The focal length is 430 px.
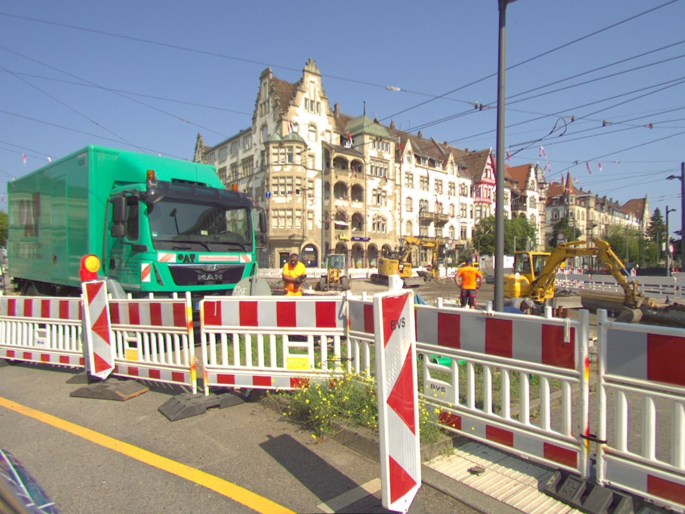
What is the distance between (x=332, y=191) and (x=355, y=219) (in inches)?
234

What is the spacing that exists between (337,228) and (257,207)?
45.6 m

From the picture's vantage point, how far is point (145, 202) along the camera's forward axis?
8067 millimetres

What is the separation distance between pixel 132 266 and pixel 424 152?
5.13 meters

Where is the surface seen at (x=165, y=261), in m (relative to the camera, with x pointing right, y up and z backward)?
(-2.80, -0.08, -6.82)

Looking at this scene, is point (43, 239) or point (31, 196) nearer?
point (43, 239)

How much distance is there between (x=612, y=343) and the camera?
10844 mm

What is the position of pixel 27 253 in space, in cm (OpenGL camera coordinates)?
(-762, 8, -1047)

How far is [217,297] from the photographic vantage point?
411cm

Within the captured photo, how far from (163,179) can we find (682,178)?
37.8 meters

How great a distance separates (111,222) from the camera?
745 cm

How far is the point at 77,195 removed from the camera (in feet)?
26.3

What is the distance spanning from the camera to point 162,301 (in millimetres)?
4544

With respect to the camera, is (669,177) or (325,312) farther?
(669,177)

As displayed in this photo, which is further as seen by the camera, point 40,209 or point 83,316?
point 40,209

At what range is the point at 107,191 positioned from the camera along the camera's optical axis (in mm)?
7847

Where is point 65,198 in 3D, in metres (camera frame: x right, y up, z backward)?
(-5.38, 1.11, -8.39)

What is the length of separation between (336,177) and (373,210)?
6961mm

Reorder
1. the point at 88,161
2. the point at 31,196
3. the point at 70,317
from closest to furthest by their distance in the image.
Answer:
the point at 70,317 < the point at 88,161 < the point at 31,196

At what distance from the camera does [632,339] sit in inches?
464

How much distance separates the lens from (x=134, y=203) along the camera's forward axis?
7.16m

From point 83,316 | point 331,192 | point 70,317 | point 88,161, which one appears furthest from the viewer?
point 331,192

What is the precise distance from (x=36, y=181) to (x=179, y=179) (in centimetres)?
476
